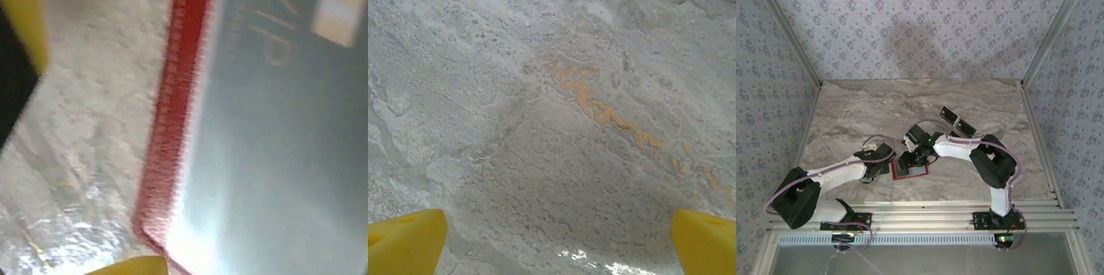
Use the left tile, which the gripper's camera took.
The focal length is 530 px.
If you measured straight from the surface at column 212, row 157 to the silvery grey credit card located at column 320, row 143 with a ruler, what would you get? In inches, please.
1.3
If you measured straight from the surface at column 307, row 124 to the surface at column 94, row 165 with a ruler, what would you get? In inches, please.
3.3
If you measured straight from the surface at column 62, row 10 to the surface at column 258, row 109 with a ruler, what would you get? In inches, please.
2.9
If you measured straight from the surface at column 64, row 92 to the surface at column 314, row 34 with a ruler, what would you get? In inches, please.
3.7
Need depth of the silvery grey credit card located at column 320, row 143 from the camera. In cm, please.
11.6
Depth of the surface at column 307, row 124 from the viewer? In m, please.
0.116
